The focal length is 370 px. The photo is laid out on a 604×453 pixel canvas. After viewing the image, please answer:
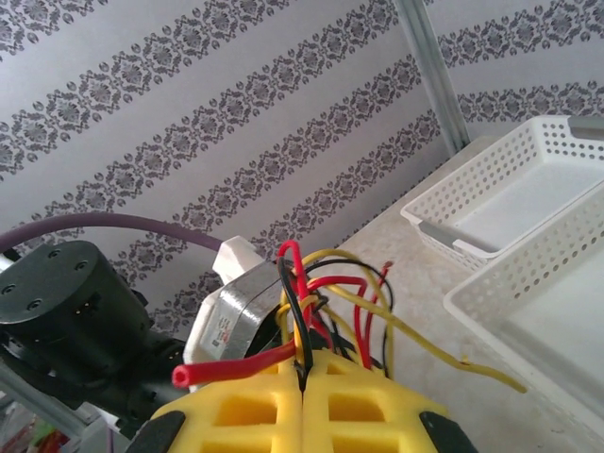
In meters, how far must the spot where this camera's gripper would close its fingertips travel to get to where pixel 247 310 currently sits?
0.067

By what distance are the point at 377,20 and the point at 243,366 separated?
0.835 metres

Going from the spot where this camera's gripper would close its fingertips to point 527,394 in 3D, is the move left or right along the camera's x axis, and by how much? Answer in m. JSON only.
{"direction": "right", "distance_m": 0.225}

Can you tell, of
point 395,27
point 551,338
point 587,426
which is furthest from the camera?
point 395,27

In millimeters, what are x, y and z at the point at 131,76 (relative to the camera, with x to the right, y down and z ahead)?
(-286, -258, 618)

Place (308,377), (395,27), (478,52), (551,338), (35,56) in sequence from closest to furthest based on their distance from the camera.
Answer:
(308,377)
(551,338)
(35,56)
(478,52)
(395,27)

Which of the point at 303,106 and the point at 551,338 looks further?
the point at 303,106

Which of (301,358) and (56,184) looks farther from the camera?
(56,184)

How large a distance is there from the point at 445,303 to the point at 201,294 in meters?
0.511

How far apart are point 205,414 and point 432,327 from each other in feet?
1.580

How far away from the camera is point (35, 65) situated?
565mm

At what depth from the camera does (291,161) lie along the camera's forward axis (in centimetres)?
76.4

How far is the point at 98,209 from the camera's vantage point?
651 mm

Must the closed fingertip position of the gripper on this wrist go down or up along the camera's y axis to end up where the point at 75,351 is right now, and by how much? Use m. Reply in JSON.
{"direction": "down", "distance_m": 0.026}

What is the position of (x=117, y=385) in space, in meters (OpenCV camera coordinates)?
(-0.105, 0.088, 0.208)

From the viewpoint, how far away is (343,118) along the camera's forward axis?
0.784 metres

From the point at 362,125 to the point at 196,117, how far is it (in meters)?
0.350

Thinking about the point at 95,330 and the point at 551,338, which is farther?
the point at 551,338

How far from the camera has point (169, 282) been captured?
2.387 feet

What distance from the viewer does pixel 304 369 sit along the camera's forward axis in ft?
0.263

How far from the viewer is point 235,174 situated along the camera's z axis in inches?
28.62

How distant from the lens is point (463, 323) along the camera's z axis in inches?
14.80

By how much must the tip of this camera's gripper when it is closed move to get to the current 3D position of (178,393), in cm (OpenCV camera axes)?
(-6.7, 5.2, 10.4)

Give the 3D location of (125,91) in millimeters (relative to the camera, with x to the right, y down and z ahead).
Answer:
(-296, -235, 619)

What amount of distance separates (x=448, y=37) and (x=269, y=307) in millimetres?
795

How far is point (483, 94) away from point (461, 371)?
1.959ft

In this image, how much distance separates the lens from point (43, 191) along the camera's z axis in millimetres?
612
